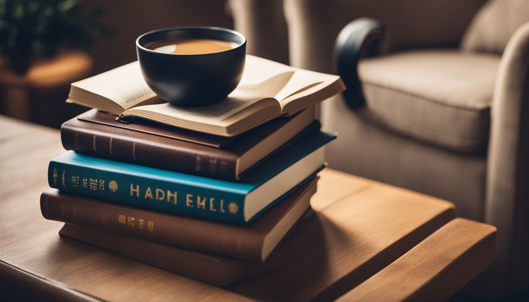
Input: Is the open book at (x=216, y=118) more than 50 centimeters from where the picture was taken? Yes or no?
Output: Yes.
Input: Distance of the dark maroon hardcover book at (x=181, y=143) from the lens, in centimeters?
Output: 77
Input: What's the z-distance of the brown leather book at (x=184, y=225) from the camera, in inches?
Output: 30
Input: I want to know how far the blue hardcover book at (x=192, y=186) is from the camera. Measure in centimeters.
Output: 76
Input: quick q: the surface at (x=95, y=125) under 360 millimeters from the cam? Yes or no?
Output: No.
